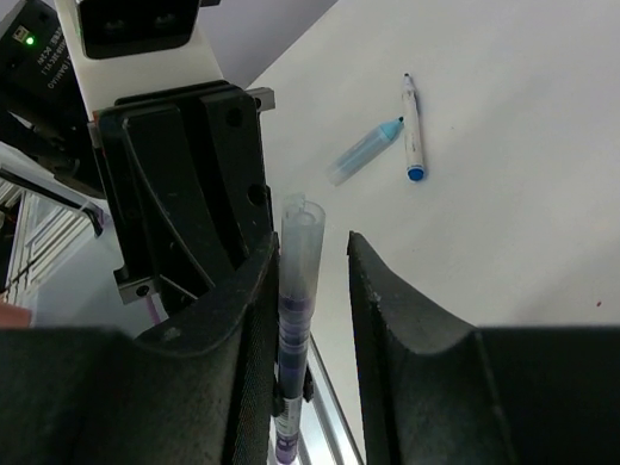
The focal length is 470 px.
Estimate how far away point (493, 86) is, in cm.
44.7
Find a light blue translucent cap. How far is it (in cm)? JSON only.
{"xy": [379, 137], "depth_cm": 48.8}
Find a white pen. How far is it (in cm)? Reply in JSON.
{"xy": [414, 154], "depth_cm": 44.9}
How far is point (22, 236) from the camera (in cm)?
99.5
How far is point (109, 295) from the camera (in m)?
0.67
